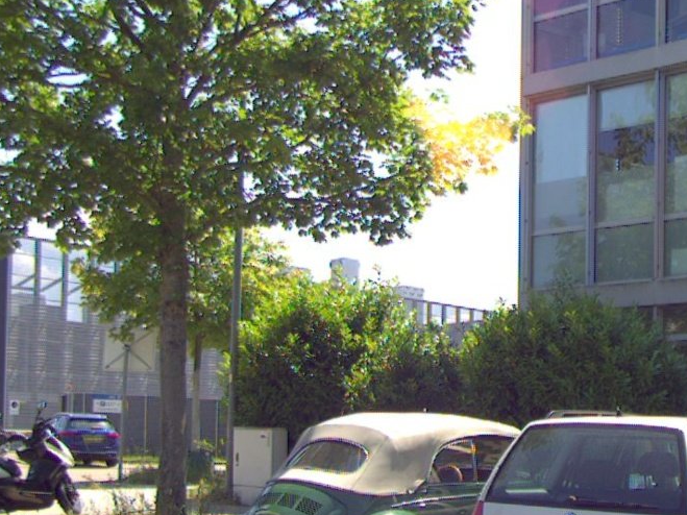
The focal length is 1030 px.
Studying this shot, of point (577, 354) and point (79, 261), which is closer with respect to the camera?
point (577, 354)

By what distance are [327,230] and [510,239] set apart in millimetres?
6214

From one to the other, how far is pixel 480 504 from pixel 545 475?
1.37ft

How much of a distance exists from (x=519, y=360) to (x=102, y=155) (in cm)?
550

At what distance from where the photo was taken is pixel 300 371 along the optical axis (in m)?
14.8

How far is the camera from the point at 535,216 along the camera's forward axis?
17.6m

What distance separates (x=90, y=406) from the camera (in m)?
34.9

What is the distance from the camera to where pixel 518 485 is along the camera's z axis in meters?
5.35

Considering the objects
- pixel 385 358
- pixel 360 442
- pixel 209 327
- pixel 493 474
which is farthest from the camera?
pixel 209 327

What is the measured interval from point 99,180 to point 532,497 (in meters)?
6.22

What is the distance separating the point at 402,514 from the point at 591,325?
5.96 meters

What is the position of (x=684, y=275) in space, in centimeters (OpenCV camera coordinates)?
(522, 25, 1541)

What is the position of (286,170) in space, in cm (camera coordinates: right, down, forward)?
(-59, -88, 1142)

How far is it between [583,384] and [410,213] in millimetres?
2970

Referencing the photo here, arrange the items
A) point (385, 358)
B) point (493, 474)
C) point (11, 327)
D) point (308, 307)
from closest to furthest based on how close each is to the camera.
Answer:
point (493, 474)
point (385, 358)
point (308, 307)
point (11, 327)

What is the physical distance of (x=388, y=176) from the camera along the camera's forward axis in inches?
454

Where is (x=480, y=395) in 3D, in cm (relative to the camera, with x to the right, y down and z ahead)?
(176, 170, 1305)

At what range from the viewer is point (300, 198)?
1064 cm

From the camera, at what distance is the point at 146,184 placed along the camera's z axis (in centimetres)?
1078

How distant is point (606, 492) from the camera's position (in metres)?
5.00

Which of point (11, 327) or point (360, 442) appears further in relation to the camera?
point (11, 327)

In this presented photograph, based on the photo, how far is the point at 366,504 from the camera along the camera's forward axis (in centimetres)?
679

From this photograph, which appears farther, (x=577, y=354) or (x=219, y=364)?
(x=219, y=364)
